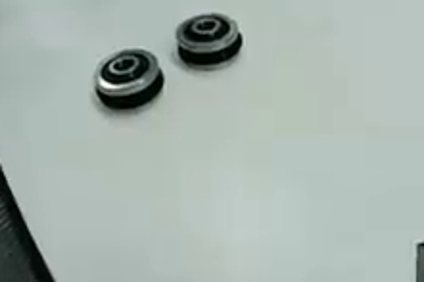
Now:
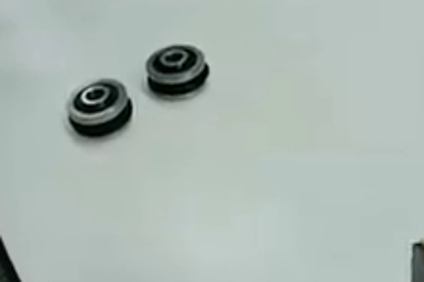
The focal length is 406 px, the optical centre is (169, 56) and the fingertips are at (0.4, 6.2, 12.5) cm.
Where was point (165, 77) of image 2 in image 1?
[198, 46]
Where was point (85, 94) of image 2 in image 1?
[113, 65]
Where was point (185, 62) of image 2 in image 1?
[217, 30]
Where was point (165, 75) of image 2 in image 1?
[198, 44]
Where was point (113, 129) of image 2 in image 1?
[143, 100]
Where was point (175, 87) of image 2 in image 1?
[208, 56]
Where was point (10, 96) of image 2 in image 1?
[31, 73]
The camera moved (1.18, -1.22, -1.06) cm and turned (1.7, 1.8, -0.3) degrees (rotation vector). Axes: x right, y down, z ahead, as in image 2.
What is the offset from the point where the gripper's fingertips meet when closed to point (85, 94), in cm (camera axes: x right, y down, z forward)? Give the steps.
Same point in image 1: (113, 65)
Lens distortion: too large to triangulate
Depth ≈ 26.5 cm
Right of the camera ≈ -5.6 cm
Down from the camera ≈ 2.6 cm
From the fingertips = (right, down, depth) − fingertips = (-5.6, 2.6, 26.5) − (0.4, 6.2, 12.5) = (-6.0, -3.6, 14.0) cm
Between the fingers? no
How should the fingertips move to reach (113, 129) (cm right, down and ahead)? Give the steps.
Same point in image 1: (143, 100)
Lens distortion: small
Corrected for the turn = (143, 100) rotated by (-1.7, -1.8, 0.3) degrees = (130, 112)
Parallax in x = 130 − 113 = 17 px
Pixels from centre = 130 − 169 = -39 px
Depth = (focal length × move right − pixels from centre × move ahead) / parallax = (406 × 1.18 − (-39) × (-1.06)) / 17 = (479.08 − 41.34) / 17 = 437.74 / 17 = 25.7 cm
Right of the camera = (x − centre x) × depth / focal length = (113 − 169) × 25.7 / 406 = -3.5 cm
Down from the camera = (y − centre y) × depth / focal length = (129 − 56) × 25.7 / 406 = 4.6 cm
From the fingertips = (right, down, depth) − fingertips = (-3.5, 4.6, 25.7) − (0.4, 6.2, 12.5) = (-3.9, -1.6, 13.2) cm
Between the fingers? no
